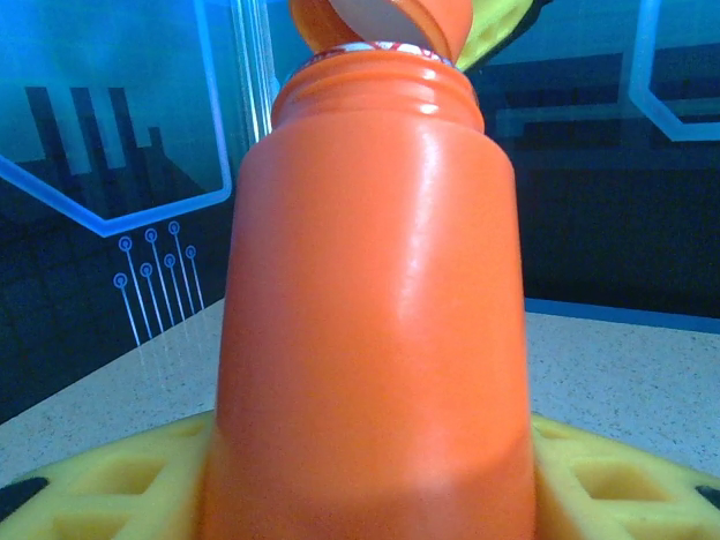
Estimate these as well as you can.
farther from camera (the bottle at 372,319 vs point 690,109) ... point 690,109
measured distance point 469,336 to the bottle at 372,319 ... 1.4 cm
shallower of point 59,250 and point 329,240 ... point 329,240
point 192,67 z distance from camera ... 58.5 cm
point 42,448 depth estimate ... 37.8 cm
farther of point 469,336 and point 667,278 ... point 667,278
